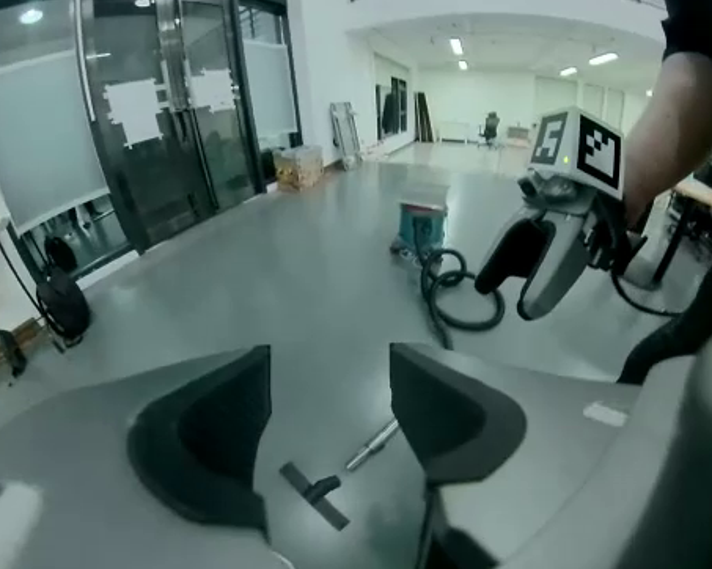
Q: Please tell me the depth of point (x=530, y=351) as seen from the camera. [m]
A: about 0.97 meters
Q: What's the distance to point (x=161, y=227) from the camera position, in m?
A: about 1.74 meters
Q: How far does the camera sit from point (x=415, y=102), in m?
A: about 5.20 meters
